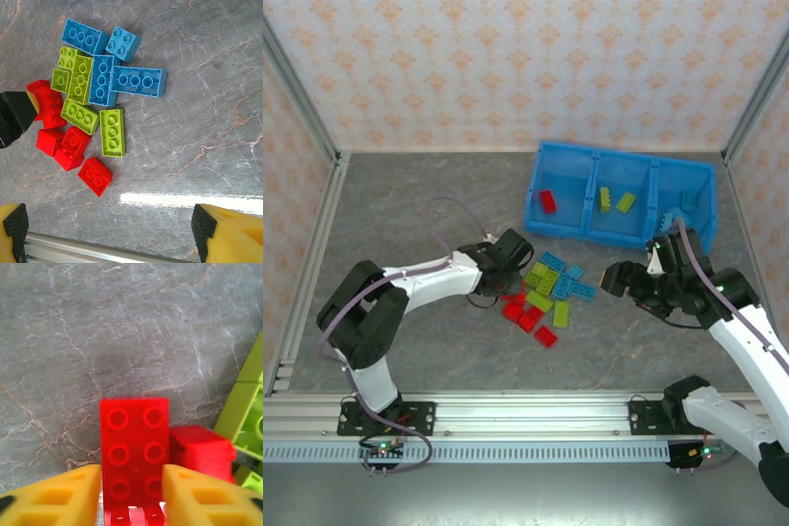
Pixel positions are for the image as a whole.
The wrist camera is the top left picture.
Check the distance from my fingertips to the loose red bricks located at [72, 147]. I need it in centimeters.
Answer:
Approximately 24.1 cm
